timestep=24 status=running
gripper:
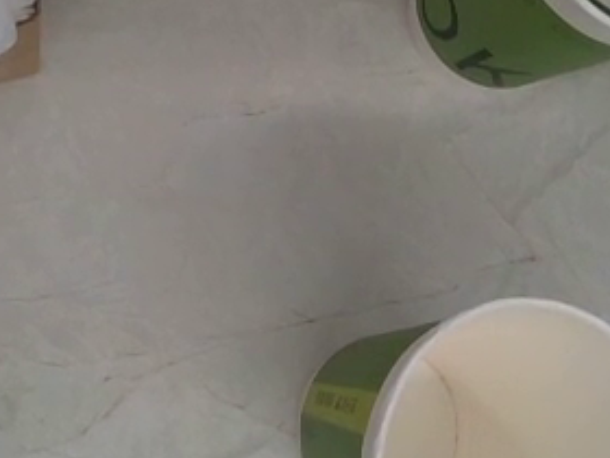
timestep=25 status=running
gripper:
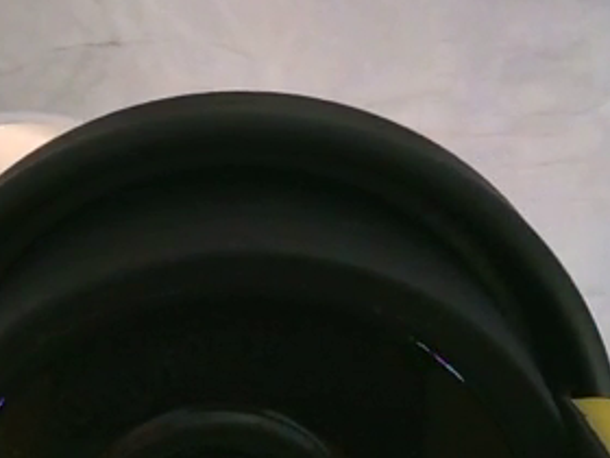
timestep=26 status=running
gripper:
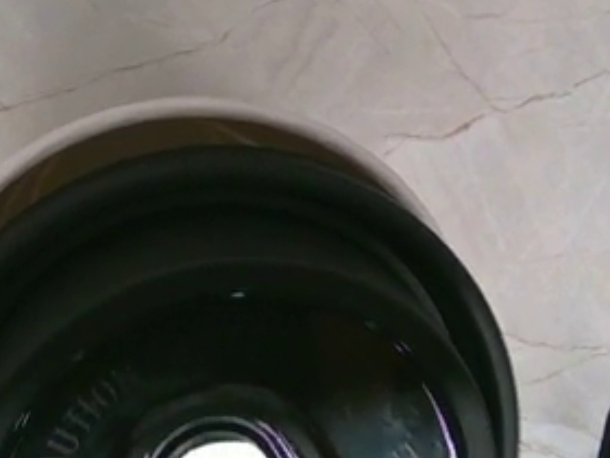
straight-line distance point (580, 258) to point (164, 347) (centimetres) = 19
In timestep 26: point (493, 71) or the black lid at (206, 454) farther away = point (493, 71)
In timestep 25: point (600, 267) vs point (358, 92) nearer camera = point (358, 92)
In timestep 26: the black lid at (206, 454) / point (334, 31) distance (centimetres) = 15
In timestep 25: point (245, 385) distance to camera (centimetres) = 9
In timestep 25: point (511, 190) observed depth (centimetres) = 45
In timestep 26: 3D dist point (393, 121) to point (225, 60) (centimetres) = 5
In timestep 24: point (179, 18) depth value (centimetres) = 32
